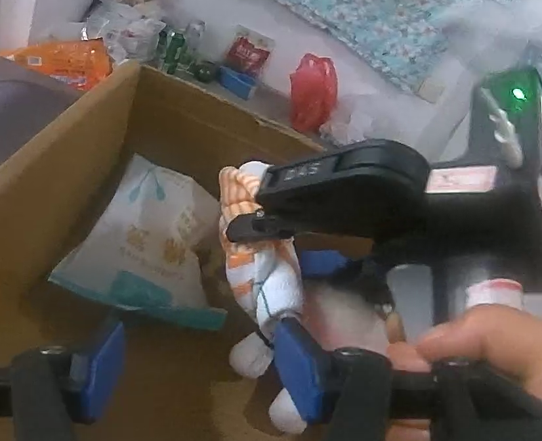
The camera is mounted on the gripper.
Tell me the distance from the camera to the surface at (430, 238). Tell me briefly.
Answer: 200 mm or so.
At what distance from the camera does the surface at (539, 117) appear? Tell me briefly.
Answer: It's roughly 166 mm from the lens.
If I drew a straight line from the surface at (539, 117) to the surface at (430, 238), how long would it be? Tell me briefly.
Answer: It comes to 68 mm.
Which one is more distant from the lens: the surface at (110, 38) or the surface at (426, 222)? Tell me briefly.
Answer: It would be the surface at (110, 38).
